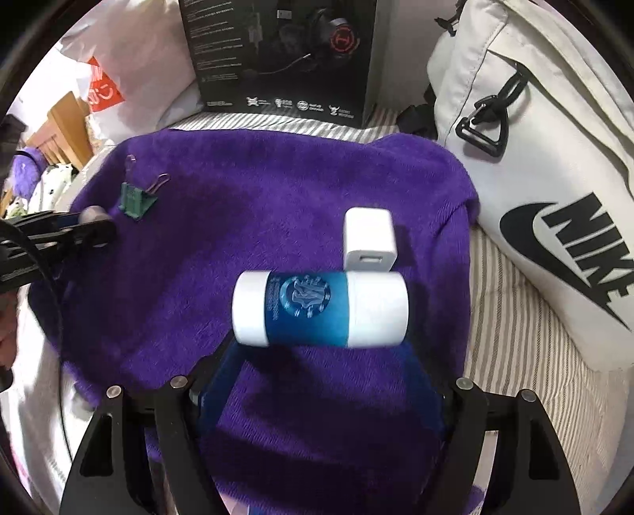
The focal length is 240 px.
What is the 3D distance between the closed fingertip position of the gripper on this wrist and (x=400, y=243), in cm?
7.4

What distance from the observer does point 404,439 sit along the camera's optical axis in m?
0.098

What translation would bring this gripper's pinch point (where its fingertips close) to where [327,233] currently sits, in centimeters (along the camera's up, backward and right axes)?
(6.0, -2.4, 0.2)

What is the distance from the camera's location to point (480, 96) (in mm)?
96

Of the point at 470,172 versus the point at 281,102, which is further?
the point at 281,102

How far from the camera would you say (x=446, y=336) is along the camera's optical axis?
0.099 m

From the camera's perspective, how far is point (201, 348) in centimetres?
12.1

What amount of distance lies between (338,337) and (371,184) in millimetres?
107

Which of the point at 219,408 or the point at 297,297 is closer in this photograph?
the point at 219,408

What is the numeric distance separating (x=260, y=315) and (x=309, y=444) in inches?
2.80

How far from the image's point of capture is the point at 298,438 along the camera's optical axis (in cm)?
10.1

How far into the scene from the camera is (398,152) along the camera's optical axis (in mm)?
146

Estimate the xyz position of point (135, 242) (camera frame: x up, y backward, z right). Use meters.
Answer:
(0.022, -0.153, -0.149)

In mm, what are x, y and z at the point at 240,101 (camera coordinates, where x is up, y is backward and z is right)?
(197, -225, -96)

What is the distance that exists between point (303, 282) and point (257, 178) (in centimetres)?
11.2

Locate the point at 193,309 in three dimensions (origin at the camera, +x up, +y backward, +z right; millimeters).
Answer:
(-24, -131, -77)

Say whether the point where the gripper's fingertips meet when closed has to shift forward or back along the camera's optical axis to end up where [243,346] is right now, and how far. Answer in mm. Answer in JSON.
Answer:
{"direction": "back", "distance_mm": 23}

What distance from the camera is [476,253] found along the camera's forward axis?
15.6 cm

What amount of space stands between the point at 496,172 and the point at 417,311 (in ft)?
0.332

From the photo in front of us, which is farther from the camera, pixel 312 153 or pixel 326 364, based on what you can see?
pixel 312 153

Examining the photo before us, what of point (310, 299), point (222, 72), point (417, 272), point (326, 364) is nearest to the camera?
point (310, 299)

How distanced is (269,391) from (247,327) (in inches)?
1.61

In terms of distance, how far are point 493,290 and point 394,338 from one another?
10.2 centimetres

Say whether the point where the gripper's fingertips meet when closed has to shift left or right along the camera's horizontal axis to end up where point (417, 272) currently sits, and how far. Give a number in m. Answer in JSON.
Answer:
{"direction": "right", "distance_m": 0.056}

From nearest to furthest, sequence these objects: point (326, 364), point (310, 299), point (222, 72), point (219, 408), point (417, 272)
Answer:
point (219, 408) → point (310, 299) → point (326, 364) → point (417, 272) → point (222, 72)

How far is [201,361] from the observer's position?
0.083 m

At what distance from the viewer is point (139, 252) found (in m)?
0.149
